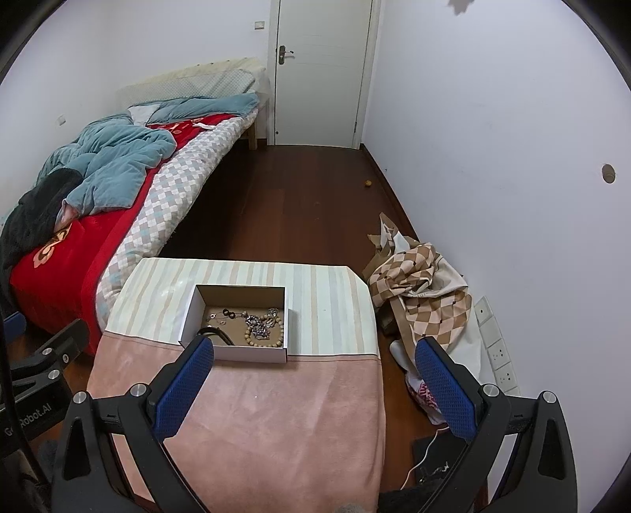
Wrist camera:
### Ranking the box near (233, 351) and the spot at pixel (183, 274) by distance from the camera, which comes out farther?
the spot at pixel (183, 274)

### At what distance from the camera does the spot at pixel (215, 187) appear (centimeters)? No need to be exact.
158 cm

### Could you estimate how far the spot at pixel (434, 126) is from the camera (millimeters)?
945 mm

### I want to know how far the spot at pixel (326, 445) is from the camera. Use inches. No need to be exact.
12 in

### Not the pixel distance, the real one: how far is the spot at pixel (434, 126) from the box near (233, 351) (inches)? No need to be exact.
49 in

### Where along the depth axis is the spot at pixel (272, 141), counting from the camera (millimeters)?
2147 mm

